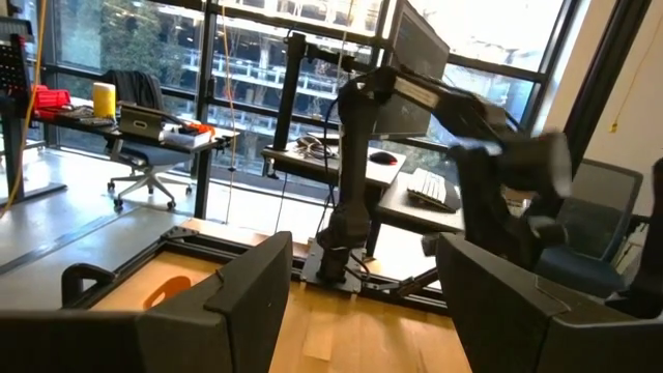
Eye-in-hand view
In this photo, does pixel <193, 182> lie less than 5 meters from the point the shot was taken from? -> yes
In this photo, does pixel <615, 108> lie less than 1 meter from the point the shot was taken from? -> no
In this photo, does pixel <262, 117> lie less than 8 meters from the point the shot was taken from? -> yes
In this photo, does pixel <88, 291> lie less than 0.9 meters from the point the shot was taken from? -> yes
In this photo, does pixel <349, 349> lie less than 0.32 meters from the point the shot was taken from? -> no
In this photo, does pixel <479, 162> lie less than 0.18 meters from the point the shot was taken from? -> no
